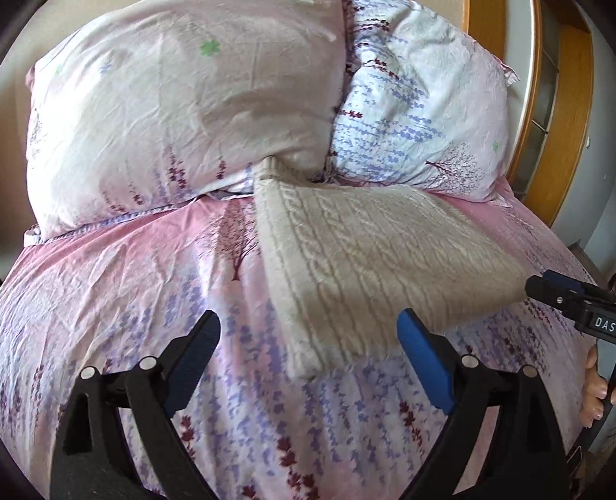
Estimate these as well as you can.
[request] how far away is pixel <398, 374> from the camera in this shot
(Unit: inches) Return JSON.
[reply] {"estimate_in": 6.1}
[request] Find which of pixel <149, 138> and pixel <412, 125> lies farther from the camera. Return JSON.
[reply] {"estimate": "pixel <412, 125>"}
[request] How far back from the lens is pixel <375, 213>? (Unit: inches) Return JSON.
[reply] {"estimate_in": 8.8}
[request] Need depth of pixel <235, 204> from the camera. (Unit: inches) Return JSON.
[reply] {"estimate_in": 12.3}
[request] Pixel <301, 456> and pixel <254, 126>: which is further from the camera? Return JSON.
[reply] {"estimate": "pixel <254, 126>"}
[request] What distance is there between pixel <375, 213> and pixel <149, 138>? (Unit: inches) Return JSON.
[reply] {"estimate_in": 10.3}
